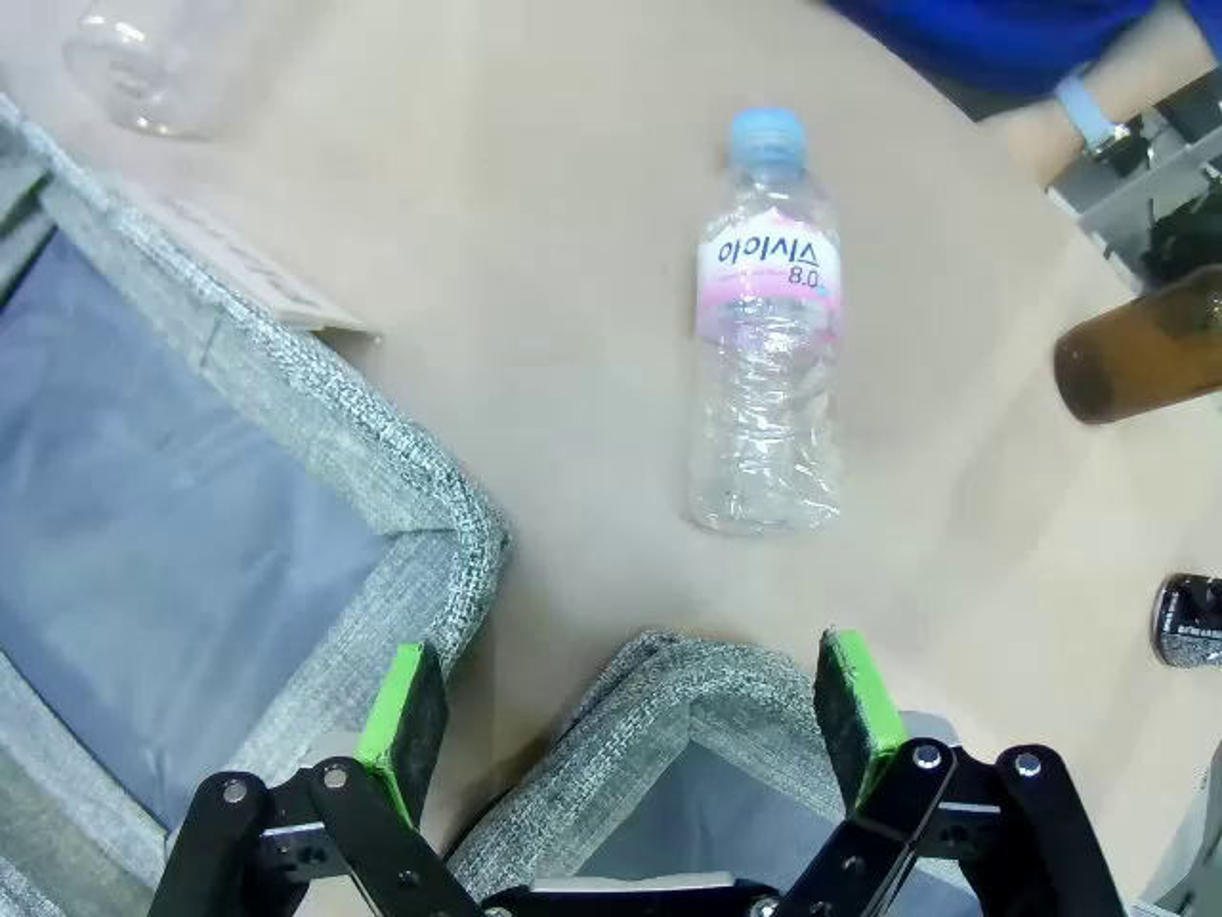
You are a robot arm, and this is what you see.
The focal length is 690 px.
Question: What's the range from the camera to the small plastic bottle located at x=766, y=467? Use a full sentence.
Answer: The estimated depth of the small plastic bottle located at x=766, y=467 from the camera is 22.9 cm.

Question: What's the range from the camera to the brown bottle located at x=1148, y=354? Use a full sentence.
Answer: The estimated depth of the brown bottle located at x=1148, y=354 from the camera is 24.8 cm.

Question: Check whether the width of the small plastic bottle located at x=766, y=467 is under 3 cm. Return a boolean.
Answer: false

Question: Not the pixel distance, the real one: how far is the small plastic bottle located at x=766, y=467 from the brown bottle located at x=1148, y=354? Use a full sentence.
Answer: The brown bottle located at x=1148, y=354 lies at a distance from the small plastic bottle located at x=766, y=467 of about 20.3 cm.

